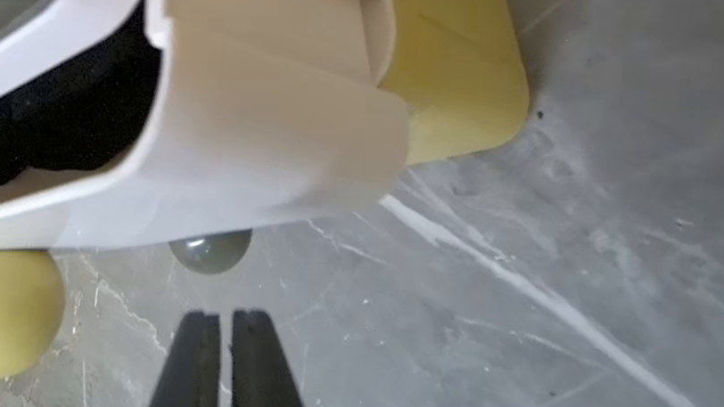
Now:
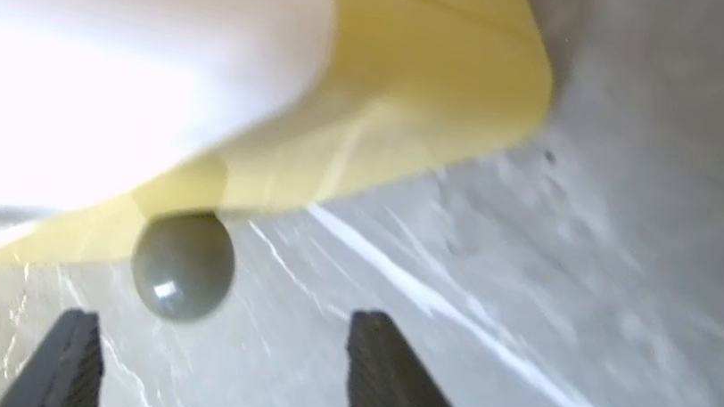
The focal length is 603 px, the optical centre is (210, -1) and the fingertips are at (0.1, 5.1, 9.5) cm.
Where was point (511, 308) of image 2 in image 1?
[504, 233]
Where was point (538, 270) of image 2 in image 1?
[527, 202]
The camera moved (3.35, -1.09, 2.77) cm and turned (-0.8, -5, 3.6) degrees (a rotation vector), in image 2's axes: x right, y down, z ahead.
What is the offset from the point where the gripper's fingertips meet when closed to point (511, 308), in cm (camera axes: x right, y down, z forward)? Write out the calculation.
Same point in image 1: (504, 233)
Lens distortion: small
With the camera's turn undone = (504, 233) rotated by (0.8, 5, -3.6) degrees = (585, 213)
Parallax in y = 213 − 308 = -95 px
Pixels from centre = 213 − (-1) = 214 px
Depth = (focal length × move down − pixels from centre × move ahead) / parallax = (603 × (-1.09) − 214 × 2.77) / (-95) = (-657.27 − 592.78) / (-95) = -1250.05 / (-95) = 13.2 cm
Right of the camera ≈ 6.6 cm
Down from the camera ≈ 6.3 cm
Offset = (right, down, depth) − fingertips = (6.6, 6.3, 13.2) − (0.1, 5.1, 9.5) = (6.5, 1.2, 3.7) cm
Would closing now pinch that exact spot? no
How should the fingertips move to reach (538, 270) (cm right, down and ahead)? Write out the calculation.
Same point in image 1: (527, 202)
Lens distortion: small
With the camera's turn undone = (527, 202) rotated by (0.8, 5, -3.6) degrees = (609, 180)
Parallax in y = 180 − 270 = -90 px
Pixels from centre = 180 − (-1) = 181 px
Depth = (focal length × move down − pixels from centre × move ahead) / parallax = (603 × (-1.09) − 181 × 2.77) / (-90) = (-657.27 − 501.37) / (-90) = -1158.64 / (-90) = 12.9 cm
Right of the camera ≈ 7.0 cm
Down from the camera ≈ 5.4 cm
Offset = (right, down, depth) − fingertips = (7.0, 5.4, 12.9) − (0.1, 5.1, 9.5) = (6.9, 0.3, 3.4) cm
Would closing now pinch that exact spot? no
